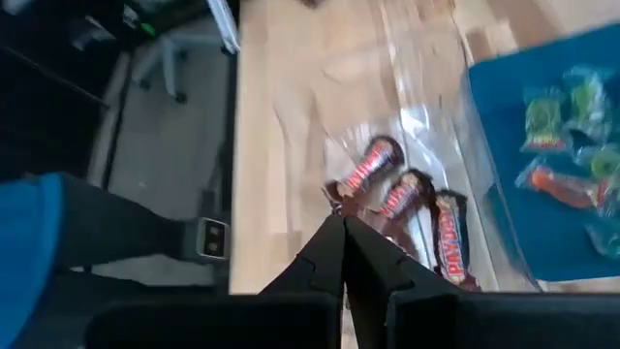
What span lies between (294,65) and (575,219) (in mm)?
369

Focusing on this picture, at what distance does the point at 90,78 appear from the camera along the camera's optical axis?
6.819ft

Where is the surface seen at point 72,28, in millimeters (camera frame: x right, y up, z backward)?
(-1272, 761, -1622)

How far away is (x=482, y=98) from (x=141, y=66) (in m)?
2.313

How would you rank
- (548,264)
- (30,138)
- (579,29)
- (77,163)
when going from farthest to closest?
(77,163) > (30,138) > (579,29) > (548,264)

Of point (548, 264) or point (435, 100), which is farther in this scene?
point (435, 100)

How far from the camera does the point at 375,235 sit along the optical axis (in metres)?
0.088

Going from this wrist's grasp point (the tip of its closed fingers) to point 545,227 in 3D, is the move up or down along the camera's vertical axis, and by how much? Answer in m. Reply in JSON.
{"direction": "down", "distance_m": 0.027}

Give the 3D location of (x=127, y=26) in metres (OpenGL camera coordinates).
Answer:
(-0.366, 0.287, -0.603)

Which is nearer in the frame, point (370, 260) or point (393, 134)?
point (370, 260)

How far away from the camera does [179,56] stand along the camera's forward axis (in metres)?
1.994

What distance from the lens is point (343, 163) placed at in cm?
36.9

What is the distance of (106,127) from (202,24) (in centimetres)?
189.4

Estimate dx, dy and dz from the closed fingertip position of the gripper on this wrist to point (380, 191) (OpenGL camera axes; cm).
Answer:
(5.8, 0.0, -22.9)

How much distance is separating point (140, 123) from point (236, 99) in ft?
5.783

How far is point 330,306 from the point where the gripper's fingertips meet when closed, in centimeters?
7.4

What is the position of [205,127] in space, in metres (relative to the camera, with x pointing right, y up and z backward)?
(-0.173, 0.074, -0.492)

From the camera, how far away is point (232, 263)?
37.9 centimetres

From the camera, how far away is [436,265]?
0.289m

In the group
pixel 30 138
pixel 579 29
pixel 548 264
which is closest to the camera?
pixel 548 264

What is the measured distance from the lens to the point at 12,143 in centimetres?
164.2

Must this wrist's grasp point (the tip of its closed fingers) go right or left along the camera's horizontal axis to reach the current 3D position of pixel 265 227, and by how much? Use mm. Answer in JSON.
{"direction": "left", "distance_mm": 71}

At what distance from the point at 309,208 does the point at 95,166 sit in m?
2.127

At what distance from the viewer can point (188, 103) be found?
5.962 ft

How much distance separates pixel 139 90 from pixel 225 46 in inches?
73.81

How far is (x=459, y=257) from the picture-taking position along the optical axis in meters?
0.266

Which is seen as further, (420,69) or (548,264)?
(420,69)
